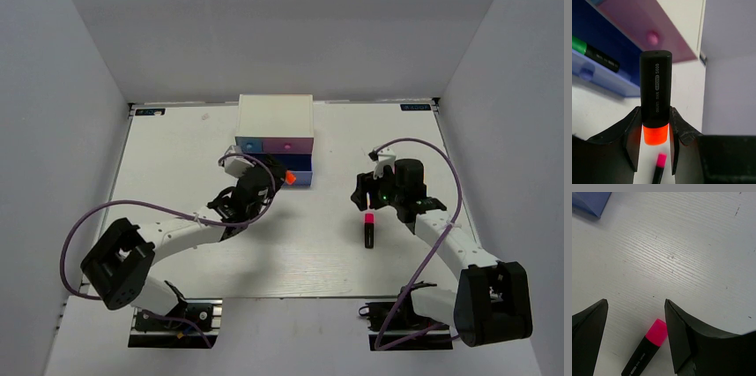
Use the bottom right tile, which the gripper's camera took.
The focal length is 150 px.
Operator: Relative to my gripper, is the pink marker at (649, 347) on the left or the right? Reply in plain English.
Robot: Relative to my fingers, the pink marker at (649, 347) is on my right.
